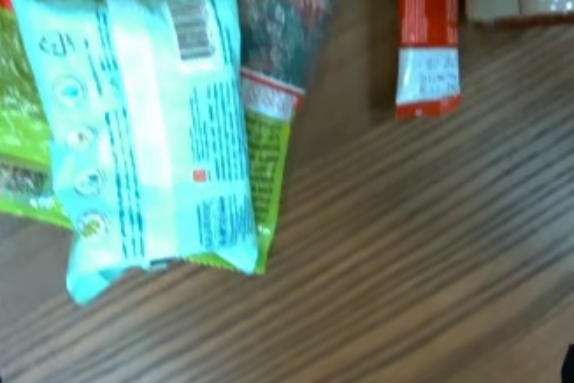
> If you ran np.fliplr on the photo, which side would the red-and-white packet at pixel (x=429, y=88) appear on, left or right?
Left.
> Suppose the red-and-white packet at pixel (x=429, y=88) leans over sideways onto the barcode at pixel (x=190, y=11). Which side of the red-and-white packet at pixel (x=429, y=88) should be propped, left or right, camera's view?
Left.
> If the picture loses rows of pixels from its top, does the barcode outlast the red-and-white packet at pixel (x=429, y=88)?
No.
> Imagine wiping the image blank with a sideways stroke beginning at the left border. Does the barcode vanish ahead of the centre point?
Yes.
